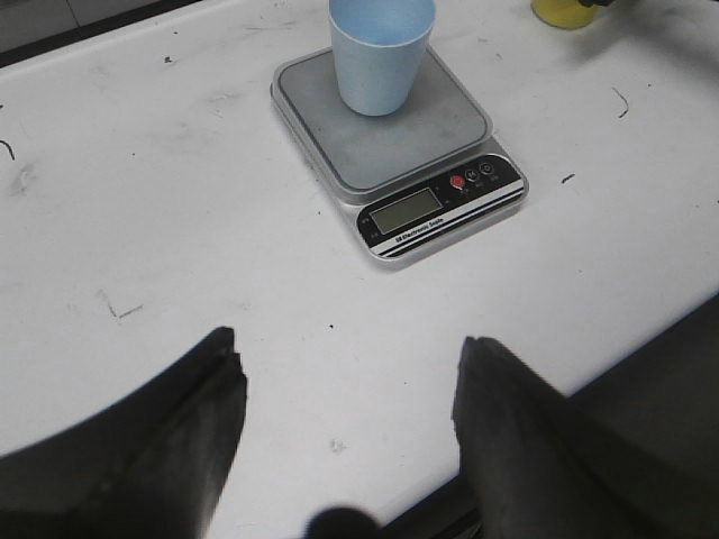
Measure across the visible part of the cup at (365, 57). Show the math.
Actual size ≈ 6.4 cm
Edges: (334, 57), (422, 57)
Size in the image = 422 - 334 = 88 px
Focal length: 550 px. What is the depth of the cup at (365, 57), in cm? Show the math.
Distance from the camera = focal length × actual size / size in the image = 550 × 6.4 / 88 = 40.0 cm
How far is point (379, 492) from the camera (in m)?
0.34
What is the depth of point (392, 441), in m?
0.36
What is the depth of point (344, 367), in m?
0.38
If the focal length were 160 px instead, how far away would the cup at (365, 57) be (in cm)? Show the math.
Distance from the camera = focal length × actual size / size in the image = 160 × 6.4 / 88 = 11.6 cm
